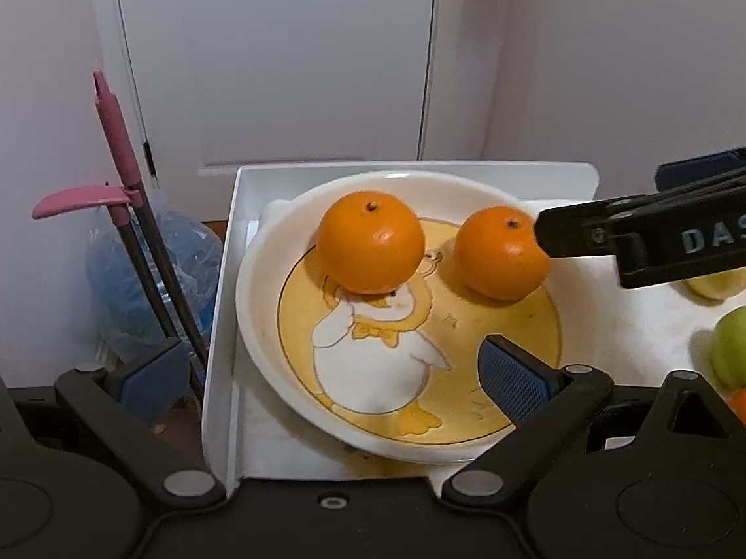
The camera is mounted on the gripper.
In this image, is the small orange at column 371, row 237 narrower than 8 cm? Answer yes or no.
Yes
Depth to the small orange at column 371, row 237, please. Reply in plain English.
About 25.7 cm from the camera.
